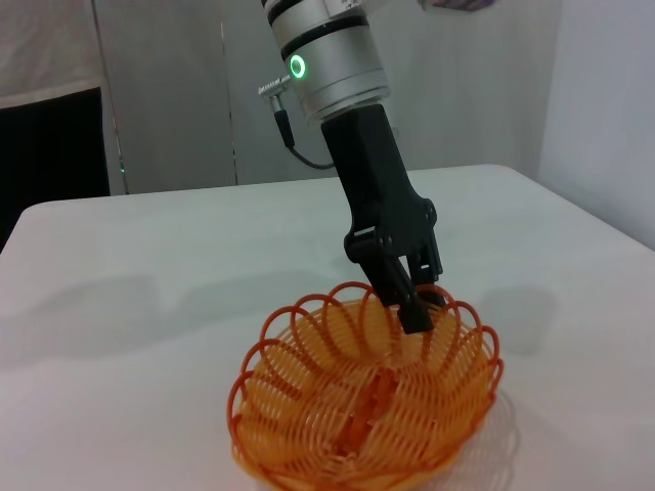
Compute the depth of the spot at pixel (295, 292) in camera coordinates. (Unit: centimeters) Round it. 53 cm
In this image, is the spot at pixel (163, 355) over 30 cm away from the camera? yes
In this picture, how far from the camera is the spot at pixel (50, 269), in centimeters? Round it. 56 cm
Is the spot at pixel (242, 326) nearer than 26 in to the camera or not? yes
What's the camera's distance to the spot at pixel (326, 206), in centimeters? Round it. 70 cm
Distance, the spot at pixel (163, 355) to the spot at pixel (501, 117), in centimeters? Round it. 65 cm
